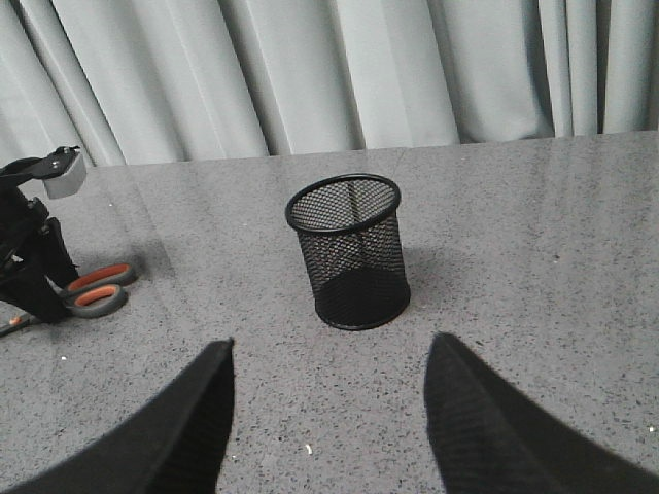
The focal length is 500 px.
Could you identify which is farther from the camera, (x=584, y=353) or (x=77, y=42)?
(x=77, y=42)

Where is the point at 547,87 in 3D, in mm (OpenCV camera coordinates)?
(259, -180, 616)

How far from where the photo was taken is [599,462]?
6.5 centimetres

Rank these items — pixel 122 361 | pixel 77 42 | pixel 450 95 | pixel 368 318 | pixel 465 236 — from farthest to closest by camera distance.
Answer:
pixel 77 42 → pixel 450 95 → pixel 465 236 → pixel 122 361 → pixel 368 318

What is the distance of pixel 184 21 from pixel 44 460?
531 millimetres

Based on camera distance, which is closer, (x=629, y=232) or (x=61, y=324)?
(x=629, y=232)

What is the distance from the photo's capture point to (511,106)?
642mm

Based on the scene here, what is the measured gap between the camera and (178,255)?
56.1cm

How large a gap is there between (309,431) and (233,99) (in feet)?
1.70

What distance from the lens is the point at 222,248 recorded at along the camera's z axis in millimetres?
553

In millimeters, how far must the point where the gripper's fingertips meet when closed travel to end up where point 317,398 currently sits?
242

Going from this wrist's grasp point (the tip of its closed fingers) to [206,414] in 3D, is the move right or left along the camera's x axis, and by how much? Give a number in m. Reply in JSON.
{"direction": "left", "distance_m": 0.023}

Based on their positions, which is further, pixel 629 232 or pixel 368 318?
pixel 629 232

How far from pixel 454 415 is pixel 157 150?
0.80 meters

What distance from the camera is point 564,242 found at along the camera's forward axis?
43.3 centimetres

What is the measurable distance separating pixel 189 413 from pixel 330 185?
13.70 inches

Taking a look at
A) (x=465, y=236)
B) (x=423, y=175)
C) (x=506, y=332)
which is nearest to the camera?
(x=506, y=332)

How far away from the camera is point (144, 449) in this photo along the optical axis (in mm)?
71

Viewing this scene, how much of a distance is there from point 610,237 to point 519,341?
0.481 ft

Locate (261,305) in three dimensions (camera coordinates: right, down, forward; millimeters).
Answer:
(-65, 62, 450)

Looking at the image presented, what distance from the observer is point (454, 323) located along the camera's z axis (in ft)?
1.25

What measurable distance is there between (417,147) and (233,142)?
0.904 ft

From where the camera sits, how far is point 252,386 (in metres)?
0.37

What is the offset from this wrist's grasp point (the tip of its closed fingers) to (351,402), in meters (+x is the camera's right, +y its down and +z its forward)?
(0.011, 0.079, 0.219)

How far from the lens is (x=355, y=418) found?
32.5 centimetres

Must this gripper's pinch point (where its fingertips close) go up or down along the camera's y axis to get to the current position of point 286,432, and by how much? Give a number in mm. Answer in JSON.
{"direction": "down", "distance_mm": 95}

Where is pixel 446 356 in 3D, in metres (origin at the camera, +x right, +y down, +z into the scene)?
(0.022, 0.024, 0.099)
